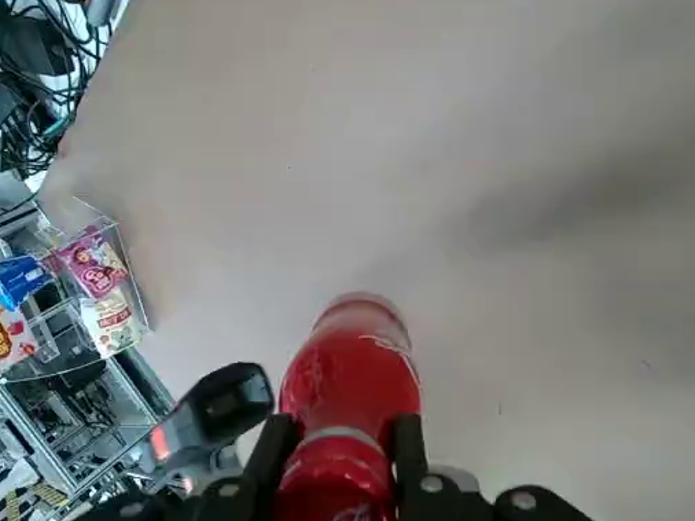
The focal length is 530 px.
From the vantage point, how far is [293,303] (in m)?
0.833

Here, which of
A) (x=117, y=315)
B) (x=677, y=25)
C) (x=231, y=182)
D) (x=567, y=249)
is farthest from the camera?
(x=117, y=315)

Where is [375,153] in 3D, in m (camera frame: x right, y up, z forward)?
(0.031, 0.116, 0.573)

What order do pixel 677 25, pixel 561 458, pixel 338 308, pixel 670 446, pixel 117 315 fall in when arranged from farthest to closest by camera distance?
pixel 117 315 > pixel 561 458 > pixel 670 446 > pixel 677 25 > pixel 338 308

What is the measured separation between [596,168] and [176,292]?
2.872 ft

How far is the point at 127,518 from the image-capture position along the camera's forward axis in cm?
10.3

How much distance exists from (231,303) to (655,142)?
0.744 m

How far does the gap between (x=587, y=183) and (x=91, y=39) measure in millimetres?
761

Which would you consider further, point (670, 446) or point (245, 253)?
point (245, 253)

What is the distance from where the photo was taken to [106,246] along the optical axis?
114.0 cm

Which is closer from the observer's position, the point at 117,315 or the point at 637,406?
the point at 637,406

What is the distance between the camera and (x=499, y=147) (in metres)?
0.474

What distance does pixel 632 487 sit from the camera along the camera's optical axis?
0.576 m

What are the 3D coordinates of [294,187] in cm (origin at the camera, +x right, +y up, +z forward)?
(-6.7, 9.4, 68.9)

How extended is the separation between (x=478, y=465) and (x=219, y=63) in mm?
636

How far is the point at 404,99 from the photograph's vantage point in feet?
1.689

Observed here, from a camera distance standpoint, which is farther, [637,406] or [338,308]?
[637,406]

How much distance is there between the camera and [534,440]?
25.14 inches

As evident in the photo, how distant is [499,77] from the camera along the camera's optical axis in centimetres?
44.2

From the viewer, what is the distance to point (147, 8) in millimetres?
700

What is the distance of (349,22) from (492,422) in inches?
19.76

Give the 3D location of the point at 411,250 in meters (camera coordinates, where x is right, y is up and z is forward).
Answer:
(0.074, 0.011, 0.613)

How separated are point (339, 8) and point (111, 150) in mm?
615
